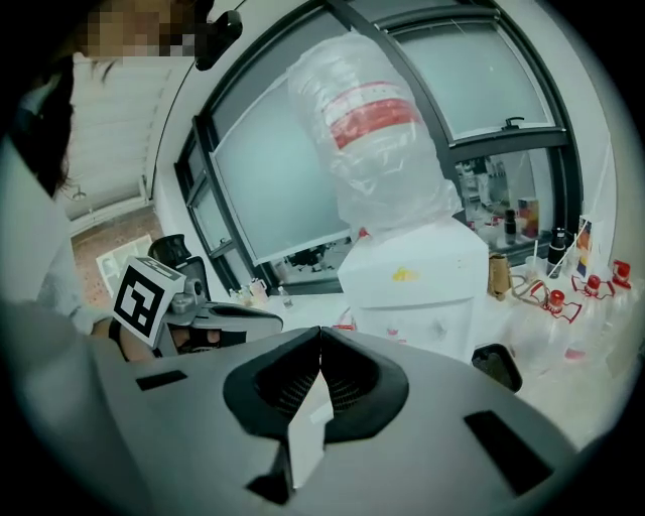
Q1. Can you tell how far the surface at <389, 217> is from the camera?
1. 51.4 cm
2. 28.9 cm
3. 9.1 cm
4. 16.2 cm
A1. 2

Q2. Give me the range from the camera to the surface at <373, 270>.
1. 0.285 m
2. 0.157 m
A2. 1

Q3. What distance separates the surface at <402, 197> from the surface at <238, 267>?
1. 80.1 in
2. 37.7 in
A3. 1

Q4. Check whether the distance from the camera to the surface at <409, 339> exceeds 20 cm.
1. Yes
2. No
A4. 1

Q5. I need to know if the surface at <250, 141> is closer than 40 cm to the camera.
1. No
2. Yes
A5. 1

